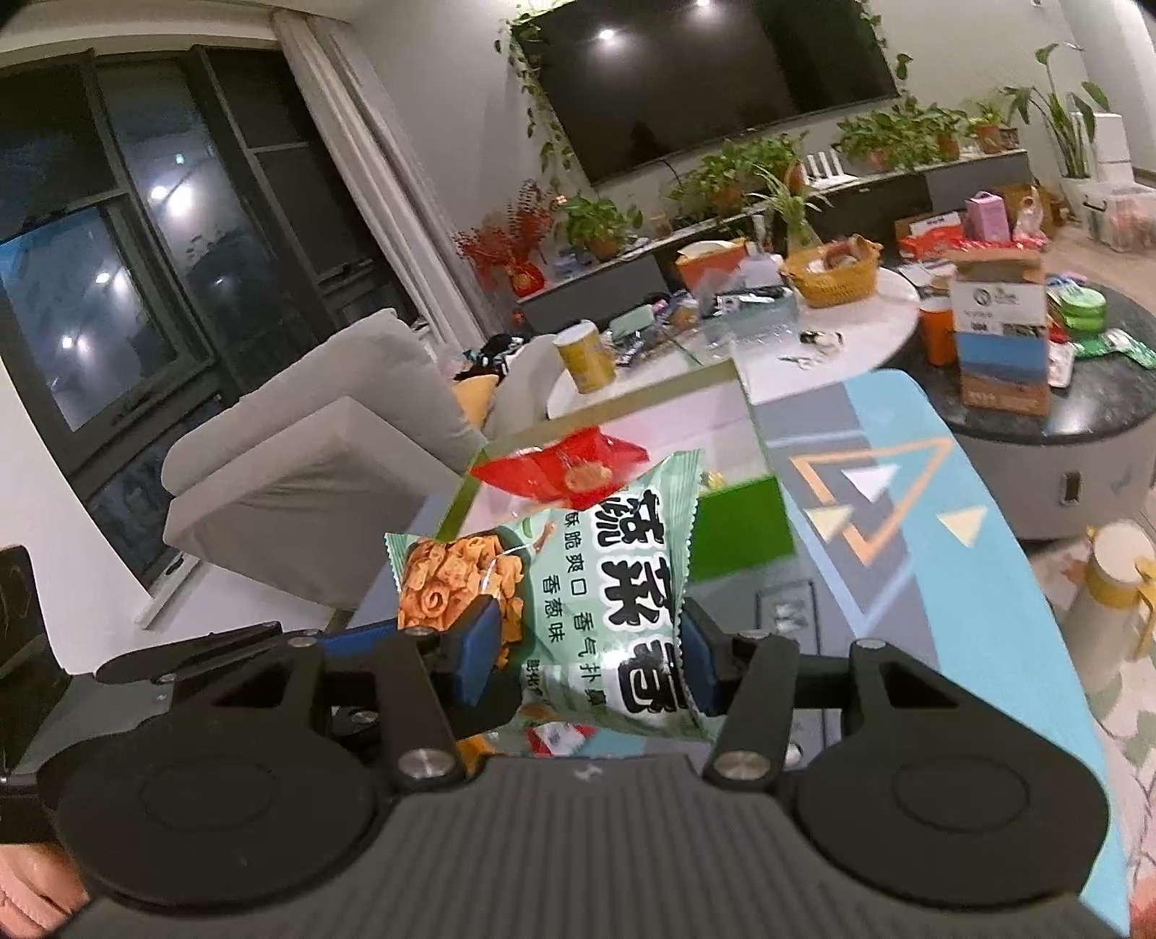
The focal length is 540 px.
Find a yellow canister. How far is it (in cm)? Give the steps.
Location: (587, 360)
Edges: (571, 326), (602, 388)
Span in the image = √((602 − 571)² + (388 − 326)²) = 69 px
Real span ≈ 13.5 cm
Depth = focal length × real span ÷ span in the image = 540 × 13.5 ÷ 69 = 105.7 cm
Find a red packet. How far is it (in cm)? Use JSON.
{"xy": [587, 464], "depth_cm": 45.3}
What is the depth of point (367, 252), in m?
2.151
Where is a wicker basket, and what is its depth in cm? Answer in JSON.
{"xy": [844, 284], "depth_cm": 82.8}
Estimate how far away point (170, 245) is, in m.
1.218
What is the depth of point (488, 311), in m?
2.517
